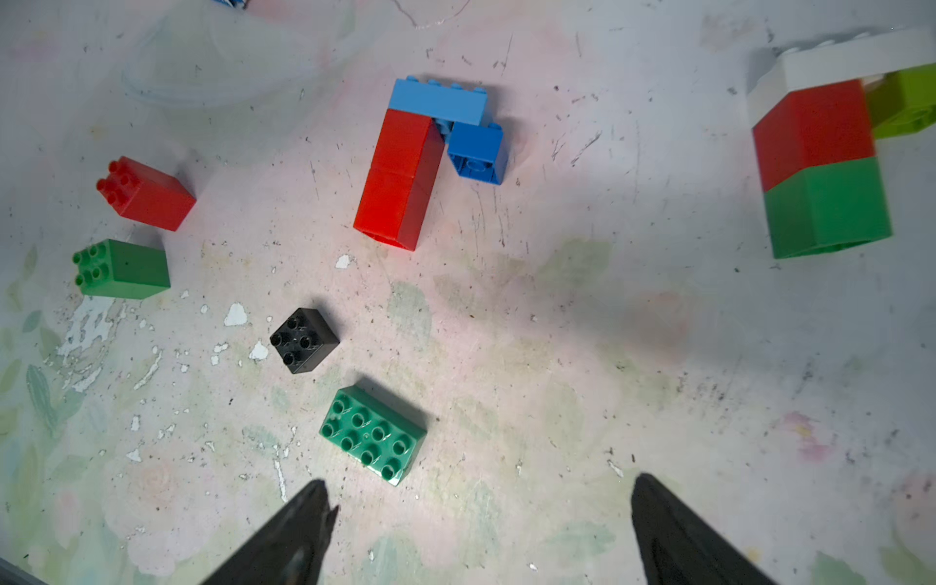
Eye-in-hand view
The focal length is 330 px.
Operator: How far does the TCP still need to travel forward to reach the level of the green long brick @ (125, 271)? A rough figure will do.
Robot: Roughly 173 millimetres.
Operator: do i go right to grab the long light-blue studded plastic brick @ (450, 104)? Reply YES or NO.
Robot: NO.
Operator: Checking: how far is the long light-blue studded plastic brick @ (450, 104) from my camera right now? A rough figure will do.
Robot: Roughly 209 millimetres.
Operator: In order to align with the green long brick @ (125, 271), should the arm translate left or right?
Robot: Left.
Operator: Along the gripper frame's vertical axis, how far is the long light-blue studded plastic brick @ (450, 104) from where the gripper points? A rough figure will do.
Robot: Up 99 millimetres.
